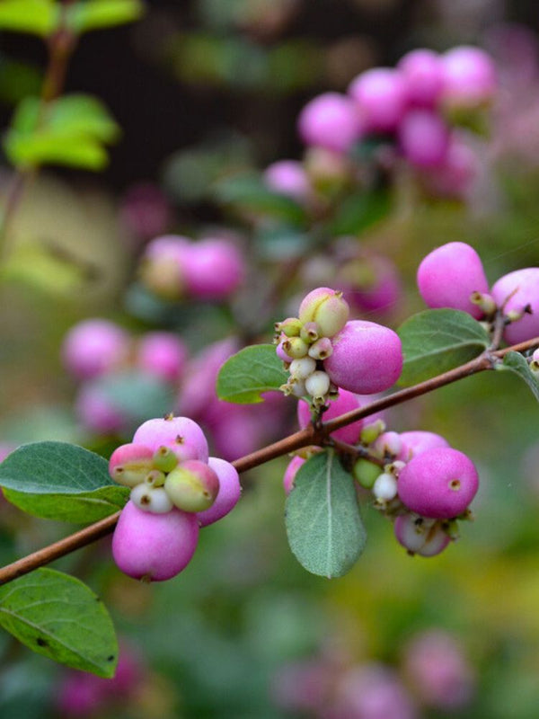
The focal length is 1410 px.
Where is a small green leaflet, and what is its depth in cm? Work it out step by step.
Position in the image: (324, 518)
Edge pixels: (319, 454), (330, 577)
Span in pixels = √((330 - 319)² + (577 - 454)²) = 123 px
Physical span ≈ 1.7 cm
Distance = focal length · physical span / span in pixels = 1410 · 1.7 / 123 = 19.5 cm
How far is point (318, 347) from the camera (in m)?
0.190
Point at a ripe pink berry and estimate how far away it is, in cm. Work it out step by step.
Position in the image: (154, 543)
Edge pixels: (112, 547), (198, 537)
Span in pixels = √((198 - 112)² + (547 - 537)²) = 87 px
Physical span ≈ 1.1 cm
Distance = focal length · physical span / span in pixels = 1410 · 1.1 / 87 = 17.8 cm
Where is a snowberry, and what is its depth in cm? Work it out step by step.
Position in the image: (438, 483)
Edge pixels: (399, 492), (477, 474)
Span in pixels = √((477 - 399)² + (492 - 474)²) = 80 px
Physical span ≈ 1.1 cm
Distance = focal length · physical span / span in pixels = 1410 · 1.1 / 80 = 19.4 cm
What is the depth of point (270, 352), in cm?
20.2
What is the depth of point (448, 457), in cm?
19.3
